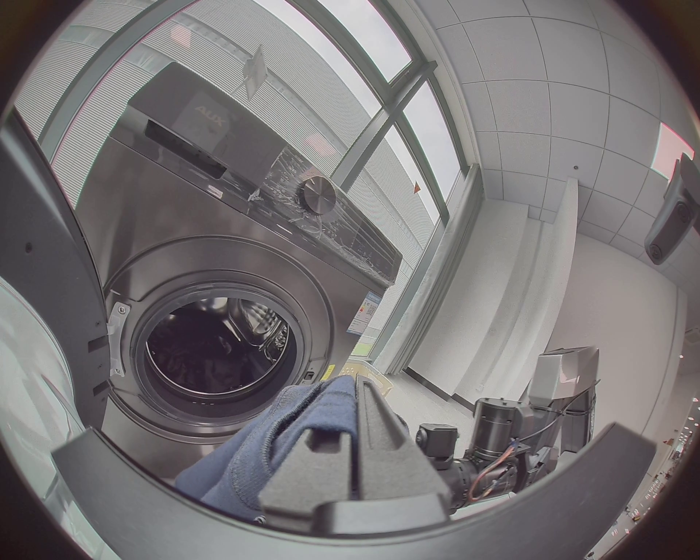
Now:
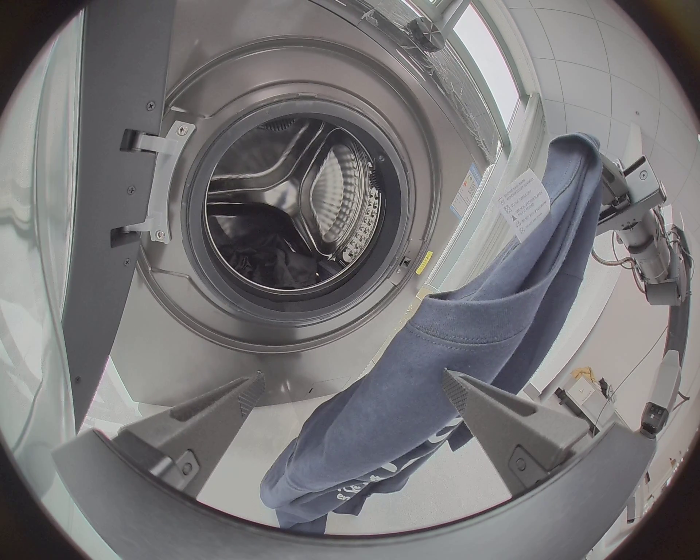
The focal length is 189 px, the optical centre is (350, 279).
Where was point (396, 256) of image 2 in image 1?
[299, 374]
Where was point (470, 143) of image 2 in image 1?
[366, 279]
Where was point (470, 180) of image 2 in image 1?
[367, 305]
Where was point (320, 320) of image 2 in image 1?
[238, 421]
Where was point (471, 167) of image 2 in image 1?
[367, 295]
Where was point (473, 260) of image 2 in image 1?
[412, 325]
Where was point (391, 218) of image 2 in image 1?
[294, 345]
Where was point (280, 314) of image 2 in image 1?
[206, 418]
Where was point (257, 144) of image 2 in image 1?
hidden
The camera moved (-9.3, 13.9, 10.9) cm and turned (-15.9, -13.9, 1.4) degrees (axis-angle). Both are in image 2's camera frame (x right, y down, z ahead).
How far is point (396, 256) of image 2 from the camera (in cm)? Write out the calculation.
In image 1: (299, 374)
Lens distortion: too large to triangulate
Depth ≈ 34.1 cm
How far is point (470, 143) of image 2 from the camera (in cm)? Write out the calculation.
In image 1: (366, 279)
Lens distortion: too large to triangulate
Depth ≈ 26.5 cm
